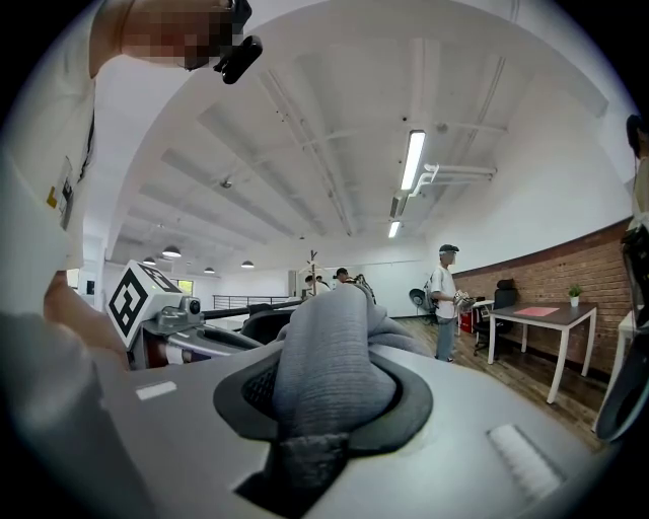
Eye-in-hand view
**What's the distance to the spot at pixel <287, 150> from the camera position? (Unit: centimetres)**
Depth: 231.3 cm.

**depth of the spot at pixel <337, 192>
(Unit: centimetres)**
Maybe 339.2 cm.

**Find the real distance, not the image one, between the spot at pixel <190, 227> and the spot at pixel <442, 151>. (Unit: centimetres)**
Best guess: 730.1 cm.

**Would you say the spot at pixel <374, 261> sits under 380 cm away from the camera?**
no

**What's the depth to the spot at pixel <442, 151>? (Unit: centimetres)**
184.2 cm.

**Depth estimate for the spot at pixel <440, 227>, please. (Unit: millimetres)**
Roughly 3820 mm.

